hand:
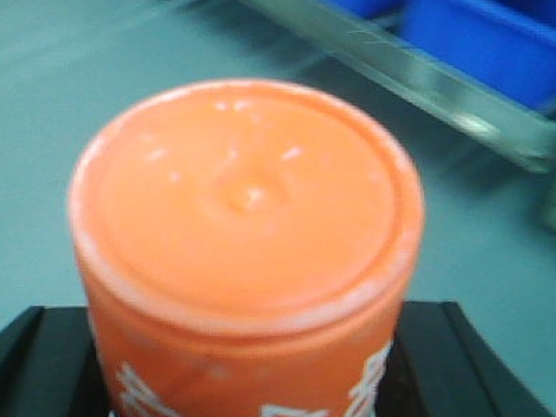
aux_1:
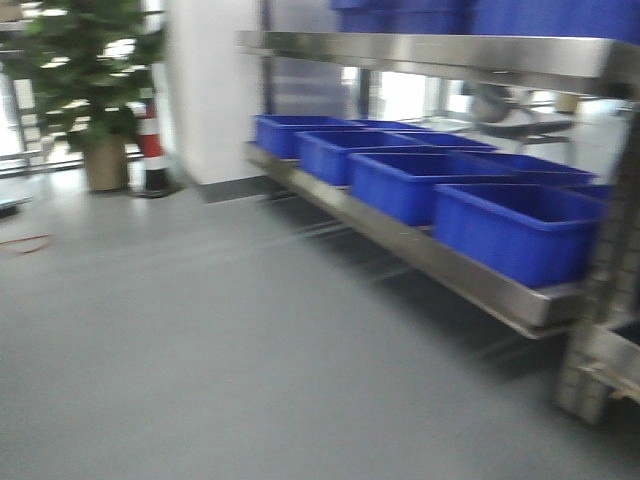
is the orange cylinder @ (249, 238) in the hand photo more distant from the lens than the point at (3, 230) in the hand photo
no
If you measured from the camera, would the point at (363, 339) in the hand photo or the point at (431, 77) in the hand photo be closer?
the point at (363, 339) in the hand photo
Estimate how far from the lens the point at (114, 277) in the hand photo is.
8.5 centimetres
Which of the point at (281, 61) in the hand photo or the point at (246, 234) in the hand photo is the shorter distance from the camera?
the point at (246, 234) in the hand photo
